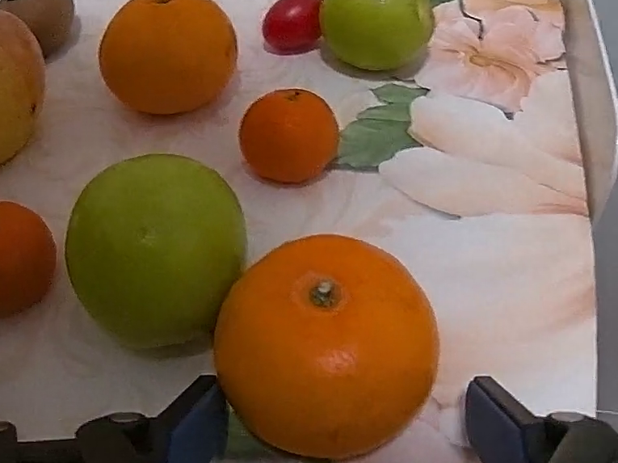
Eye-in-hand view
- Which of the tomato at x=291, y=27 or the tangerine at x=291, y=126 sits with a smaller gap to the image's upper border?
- The tomato
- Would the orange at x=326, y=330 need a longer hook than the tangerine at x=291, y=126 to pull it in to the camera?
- No
